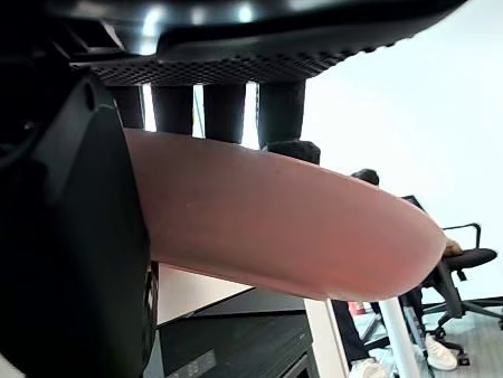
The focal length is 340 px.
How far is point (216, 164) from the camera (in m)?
0.085
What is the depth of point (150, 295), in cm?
8.6
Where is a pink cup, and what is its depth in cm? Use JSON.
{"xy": [284, 224], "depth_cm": 8.4}
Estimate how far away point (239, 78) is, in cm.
8.9
